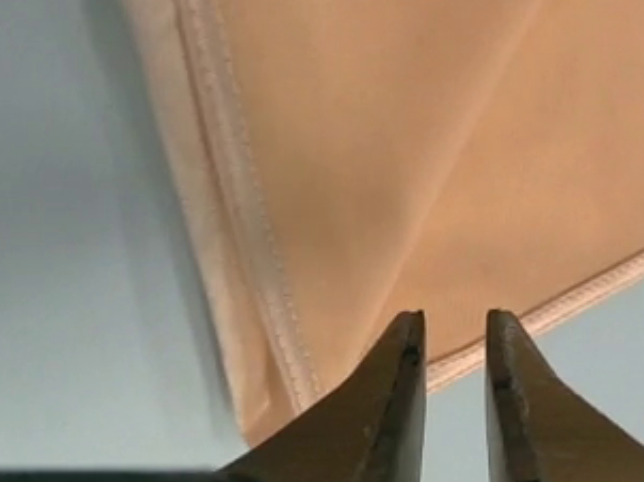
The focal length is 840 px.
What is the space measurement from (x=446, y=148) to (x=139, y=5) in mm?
72

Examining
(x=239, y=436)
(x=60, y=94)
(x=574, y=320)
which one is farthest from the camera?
(x=574, y=320)

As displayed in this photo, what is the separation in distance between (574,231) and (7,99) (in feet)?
0.46

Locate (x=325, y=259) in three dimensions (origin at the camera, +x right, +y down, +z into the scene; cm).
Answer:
(0.1, 0.4, 18.2)

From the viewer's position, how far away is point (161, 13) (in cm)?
15.0

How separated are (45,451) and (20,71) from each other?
0.08 metres

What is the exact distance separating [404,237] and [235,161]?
0.148ft

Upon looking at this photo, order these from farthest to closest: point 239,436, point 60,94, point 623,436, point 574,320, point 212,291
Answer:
point 574,320 > point 239,436 > point 212,291 > point 60,94 > point 623,436

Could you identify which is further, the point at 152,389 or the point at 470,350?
the point at 470,350

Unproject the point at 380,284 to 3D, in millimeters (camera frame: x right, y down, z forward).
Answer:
(14, 10, 191)

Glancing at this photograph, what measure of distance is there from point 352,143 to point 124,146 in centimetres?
4.5

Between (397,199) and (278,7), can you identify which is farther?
(397,199)

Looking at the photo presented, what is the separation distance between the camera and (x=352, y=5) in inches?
6.42

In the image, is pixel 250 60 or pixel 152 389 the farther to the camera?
pixel 152 389

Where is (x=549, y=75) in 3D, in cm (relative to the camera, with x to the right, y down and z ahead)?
(5.4, -3.9, 19.1)

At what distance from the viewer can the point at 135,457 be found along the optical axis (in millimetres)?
187

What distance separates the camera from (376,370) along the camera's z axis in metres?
0.11

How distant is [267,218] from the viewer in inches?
6.79

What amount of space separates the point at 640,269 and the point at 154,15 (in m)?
0.16

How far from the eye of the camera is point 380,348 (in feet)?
0.41

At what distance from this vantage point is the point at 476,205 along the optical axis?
0.645ft

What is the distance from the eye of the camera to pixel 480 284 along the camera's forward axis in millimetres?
208

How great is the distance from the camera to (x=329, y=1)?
6.32 inches
